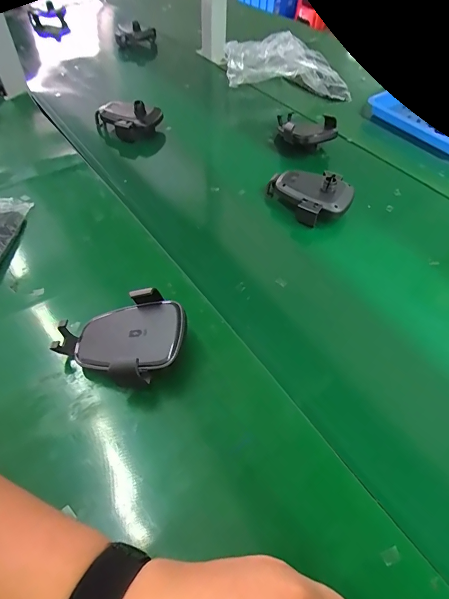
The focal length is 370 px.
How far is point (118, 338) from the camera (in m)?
0.318
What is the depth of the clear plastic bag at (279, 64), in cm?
77.8
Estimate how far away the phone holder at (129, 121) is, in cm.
66.6
